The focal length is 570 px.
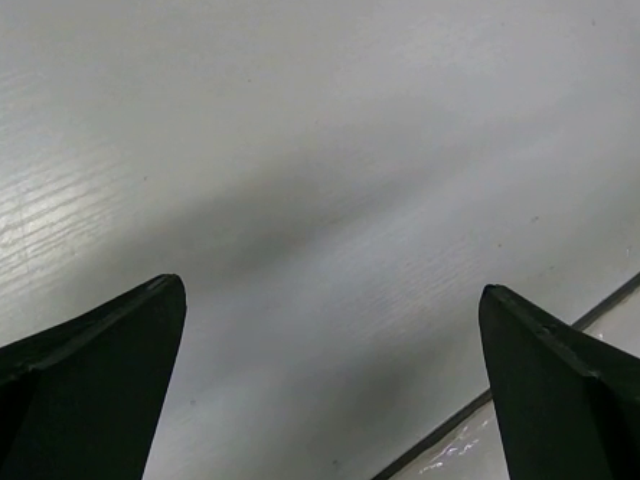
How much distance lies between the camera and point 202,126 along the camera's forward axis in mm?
233

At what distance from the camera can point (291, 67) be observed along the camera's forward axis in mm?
244

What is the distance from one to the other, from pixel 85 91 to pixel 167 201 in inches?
2.02

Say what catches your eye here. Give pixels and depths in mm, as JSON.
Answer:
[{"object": "bin", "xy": [332, 291], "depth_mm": 250}]

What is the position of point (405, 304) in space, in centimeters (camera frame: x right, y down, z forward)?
(4.0, 3.0, 26.1)

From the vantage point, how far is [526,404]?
107mm

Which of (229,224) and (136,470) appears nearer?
(136,470)

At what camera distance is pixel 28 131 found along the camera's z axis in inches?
8.39

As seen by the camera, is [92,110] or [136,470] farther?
[92,110]

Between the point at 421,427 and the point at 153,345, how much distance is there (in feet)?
0.555

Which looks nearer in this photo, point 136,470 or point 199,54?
point 136,470

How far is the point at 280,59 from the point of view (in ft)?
0.797

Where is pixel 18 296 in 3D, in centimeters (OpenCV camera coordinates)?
(-11.0, 2.0, 21.2)

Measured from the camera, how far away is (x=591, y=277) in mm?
295

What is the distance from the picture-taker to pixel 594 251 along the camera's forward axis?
29.6cm

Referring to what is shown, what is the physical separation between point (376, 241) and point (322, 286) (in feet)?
0.107

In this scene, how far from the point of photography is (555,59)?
0.289 metres

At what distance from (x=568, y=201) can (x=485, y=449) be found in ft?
0.438
